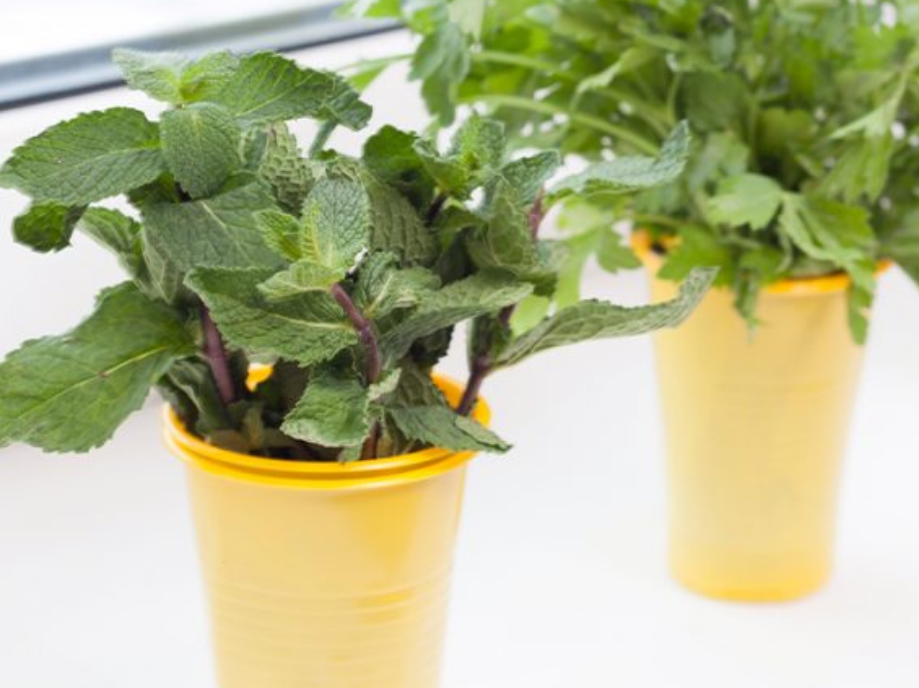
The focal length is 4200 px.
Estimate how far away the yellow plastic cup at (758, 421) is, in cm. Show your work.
Edge pixels: (772, 285), (792, 601)
Real size ~ 8.7 cm
Size in the image = sqrt((792 - 772)**2 + (601 - 285)**2) = 317 px
Depth = focal length * real size / size in the image = 4200 * 8.7 / 317 = 115.3 cm
